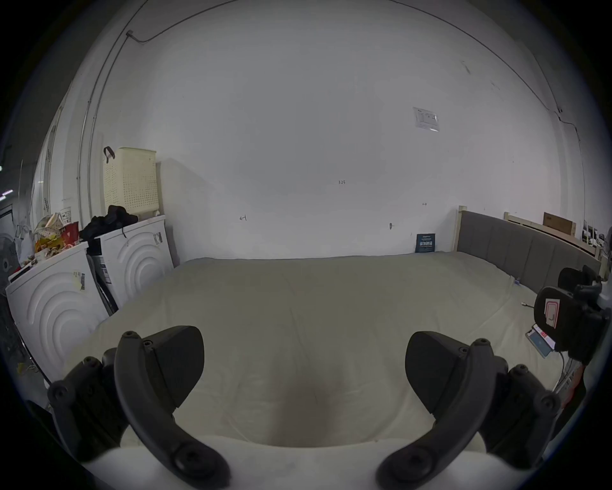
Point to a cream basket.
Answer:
(131, 180)

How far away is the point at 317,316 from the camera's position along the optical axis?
22.19 inches

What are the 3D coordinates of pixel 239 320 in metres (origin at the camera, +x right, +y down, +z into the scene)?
(-0.224, 0.250, 0.545)

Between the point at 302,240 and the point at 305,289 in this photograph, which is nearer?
the point at 305,289

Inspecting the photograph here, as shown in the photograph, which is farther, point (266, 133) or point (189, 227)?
point (189, 227)

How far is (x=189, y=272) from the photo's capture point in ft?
2.997

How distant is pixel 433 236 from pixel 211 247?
5.372 ft

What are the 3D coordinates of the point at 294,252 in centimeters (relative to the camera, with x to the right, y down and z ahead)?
(-8.2, 4.4, 118.4)

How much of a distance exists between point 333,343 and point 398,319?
23.5 cm

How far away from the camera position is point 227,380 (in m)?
0.320

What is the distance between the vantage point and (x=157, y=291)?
0.690m

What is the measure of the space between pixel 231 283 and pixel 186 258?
0.726 m

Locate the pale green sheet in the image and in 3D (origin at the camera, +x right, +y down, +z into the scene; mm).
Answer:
(298, 315), at (-26, 233, 577)

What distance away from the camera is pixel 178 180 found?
105.4 centimetres

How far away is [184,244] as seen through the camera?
119.0 centimetres

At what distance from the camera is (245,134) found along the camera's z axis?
0.973 meters

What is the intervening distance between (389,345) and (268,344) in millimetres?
336

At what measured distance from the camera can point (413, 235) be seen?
3.722ft

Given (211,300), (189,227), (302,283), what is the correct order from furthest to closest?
(189,227) > (302,283) > (211,300)
